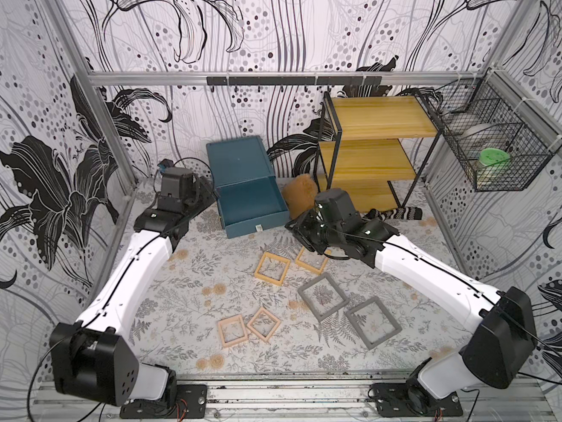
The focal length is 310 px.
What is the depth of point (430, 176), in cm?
124.2
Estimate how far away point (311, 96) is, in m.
1.012
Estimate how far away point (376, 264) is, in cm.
56.4
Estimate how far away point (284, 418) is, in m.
0.734
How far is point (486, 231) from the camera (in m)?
0.963
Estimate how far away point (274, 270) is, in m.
0.984
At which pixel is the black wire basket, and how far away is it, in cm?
(502, 142), 90.6 cm
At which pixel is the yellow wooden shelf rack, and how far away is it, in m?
(409, 118), 0.992 m
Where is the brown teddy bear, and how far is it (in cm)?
(304, 184), 103.7 cm
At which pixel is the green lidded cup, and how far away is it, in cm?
(493, 164), 73.2 cm
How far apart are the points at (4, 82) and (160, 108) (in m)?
0.433
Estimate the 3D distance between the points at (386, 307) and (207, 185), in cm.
61.7
